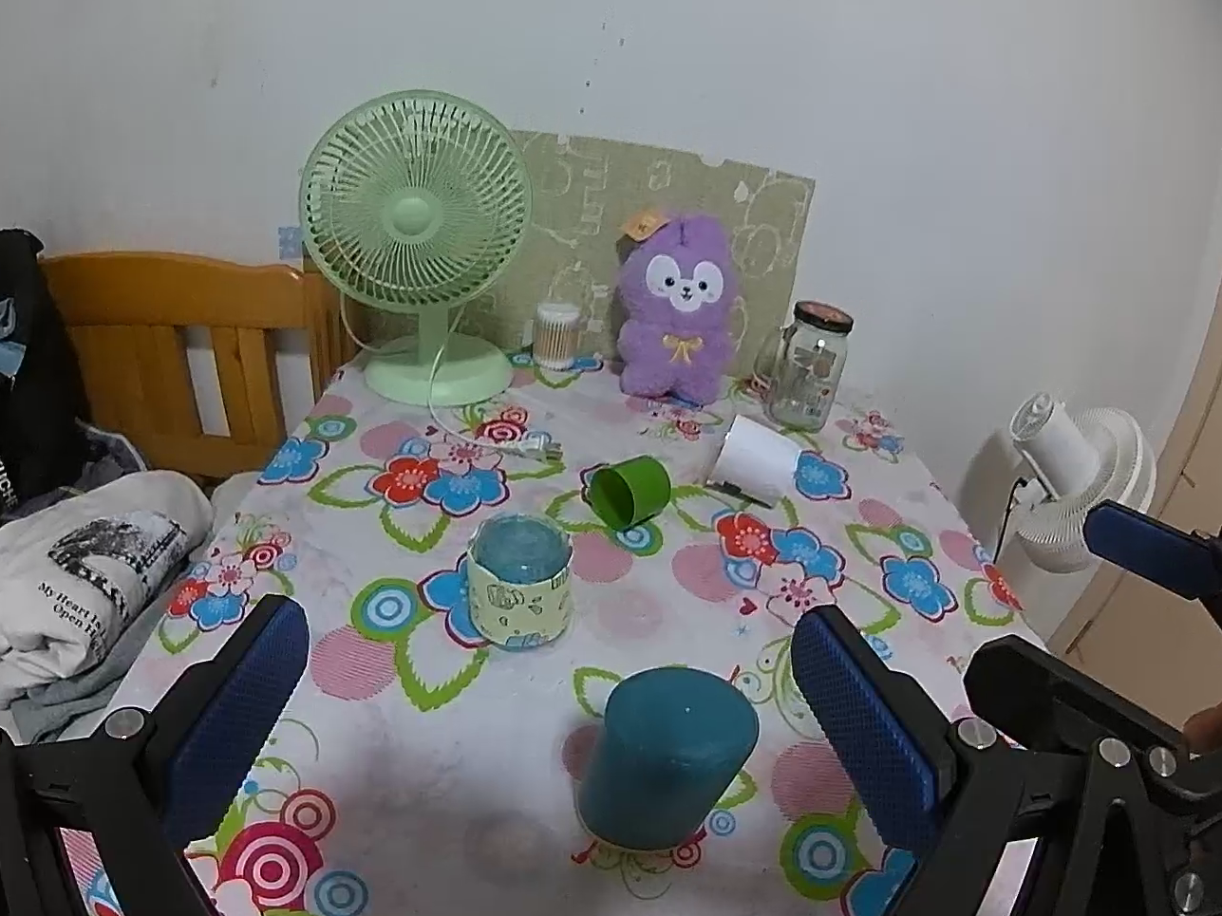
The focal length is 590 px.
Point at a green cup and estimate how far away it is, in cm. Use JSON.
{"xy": [627, 492], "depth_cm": 49.4}
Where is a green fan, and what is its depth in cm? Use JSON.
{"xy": [416, 188], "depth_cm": 46.9}
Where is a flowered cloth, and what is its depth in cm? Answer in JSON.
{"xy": [400, 851], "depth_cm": 23.3}
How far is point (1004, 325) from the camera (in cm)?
70.8
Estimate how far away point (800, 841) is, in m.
0.24
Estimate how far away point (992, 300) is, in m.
0.69
